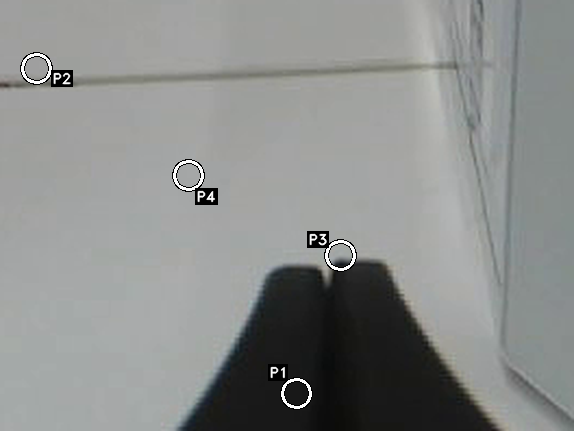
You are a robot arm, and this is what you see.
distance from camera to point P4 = 55.8 cm
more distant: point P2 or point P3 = Point P2
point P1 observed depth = 9.3 cm
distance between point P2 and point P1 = 59.0 cm
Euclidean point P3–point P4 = 10.2 cm
